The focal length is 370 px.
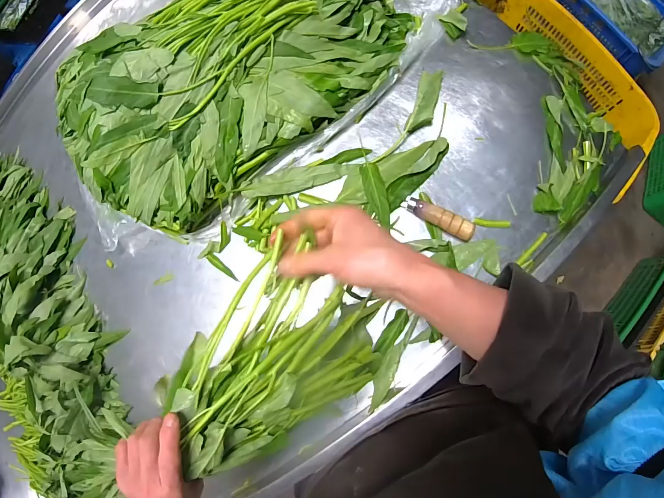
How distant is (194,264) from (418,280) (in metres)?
0.362

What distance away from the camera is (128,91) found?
1.332ft

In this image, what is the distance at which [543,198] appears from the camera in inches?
18.42

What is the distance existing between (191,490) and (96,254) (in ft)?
1.495

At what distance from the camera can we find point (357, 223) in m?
0.311

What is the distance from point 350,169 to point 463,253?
193 mm

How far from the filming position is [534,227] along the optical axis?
48.8cm

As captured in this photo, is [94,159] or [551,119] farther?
[551,119]

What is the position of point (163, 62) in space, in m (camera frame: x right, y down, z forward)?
(-0.223, -0.256, 0.417)

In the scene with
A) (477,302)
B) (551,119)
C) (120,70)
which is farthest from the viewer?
(551,119)

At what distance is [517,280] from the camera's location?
0.281 metres

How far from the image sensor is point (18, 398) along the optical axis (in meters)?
0.522

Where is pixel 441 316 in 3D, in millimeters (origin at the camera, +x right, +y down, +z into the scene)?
(91, 55, 294)

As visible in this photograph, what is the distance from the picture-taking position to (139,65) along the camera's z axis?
16.23 inches

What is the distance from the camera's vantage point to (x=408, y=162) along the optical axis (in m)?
0.503

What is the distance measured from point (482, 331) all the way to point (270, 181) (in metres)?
0.340

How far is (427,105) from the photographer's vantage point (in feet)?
1.625

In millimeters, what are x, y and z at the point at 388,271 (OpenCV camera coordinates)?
(44, 17, 290)

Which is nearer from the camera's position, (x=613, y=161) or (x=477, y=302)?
(x=477, y=302)

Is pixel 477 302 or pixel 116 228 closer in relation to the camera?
pixel 477 302

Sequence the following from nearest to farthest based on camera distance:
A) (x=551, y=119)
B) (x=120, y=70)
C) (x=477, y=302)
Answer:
(x=477, y=302)
(x=120, y=70)
(x=551, y=119)

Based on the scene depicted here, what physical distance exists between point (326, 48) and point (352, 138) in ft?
0.478

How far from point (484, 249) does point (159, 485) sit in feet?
1.563
